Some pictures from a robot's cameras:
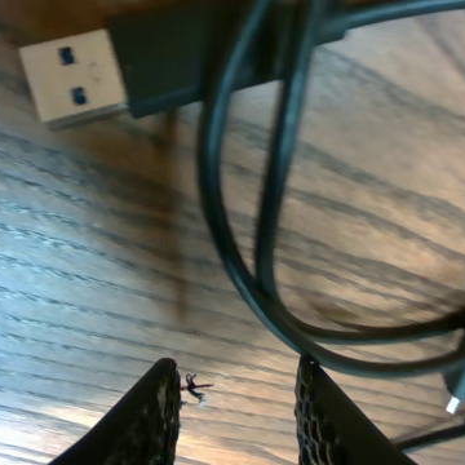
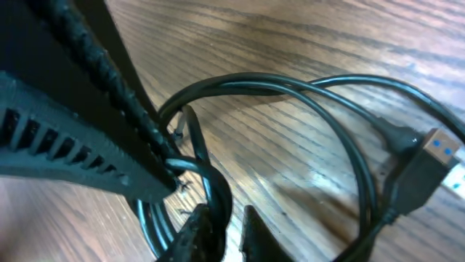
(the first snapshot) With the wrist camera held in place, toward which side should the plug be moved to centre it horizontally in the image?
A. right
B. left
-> A
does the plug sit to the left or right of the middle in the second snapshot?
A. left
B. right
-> B
